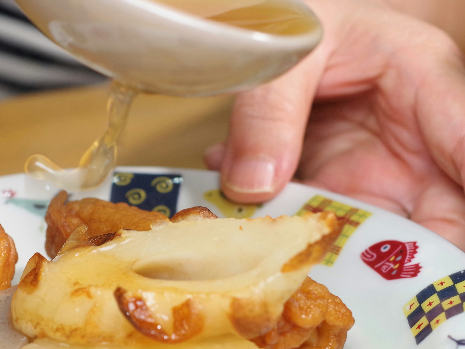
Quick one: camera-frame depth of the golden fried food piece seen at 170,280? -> That's 305mm.
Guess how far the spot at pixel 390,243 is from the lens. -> 357mm, roughly.
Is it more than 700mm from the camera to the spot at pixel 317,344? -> nope
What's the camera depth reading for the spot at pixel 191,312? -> About 278mm from the camera.
